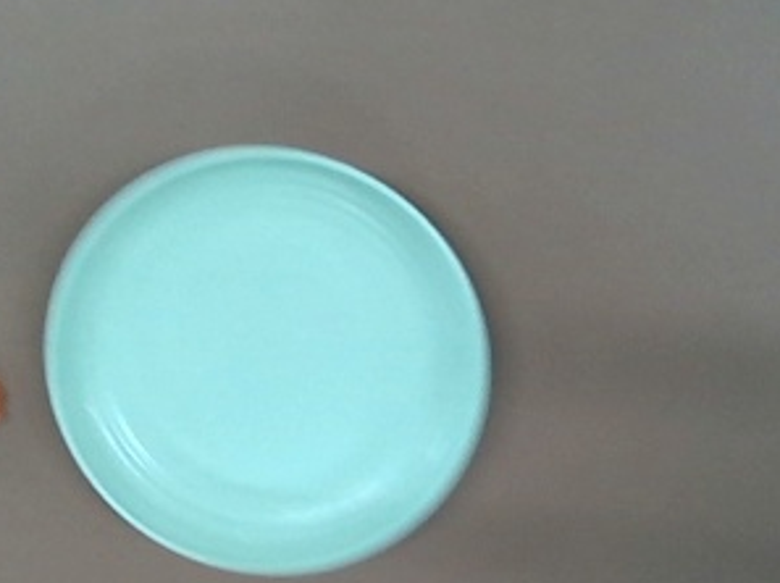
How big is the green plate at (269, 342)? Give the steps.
Physical span: about 19.9 cm
Opposite edges: (45, 361), (487, 361)
Apparent span = 487 - 45 = 442 px
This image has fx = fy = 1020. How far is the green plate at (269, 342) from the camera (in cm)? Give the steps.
Depth = focal length * physical span / apparent span = 1020 * 19.9 / 442 = 45.9 cm
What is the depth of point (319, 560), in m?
0.487
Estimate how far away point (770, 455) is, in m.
0.477
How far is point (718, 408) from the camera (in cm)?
47.1
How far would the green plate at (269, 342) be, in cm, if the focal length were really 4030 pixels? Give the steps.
Depth = focal length * physical span / apparent span = 4030 * 19.9 / 442 = 181.4 cm
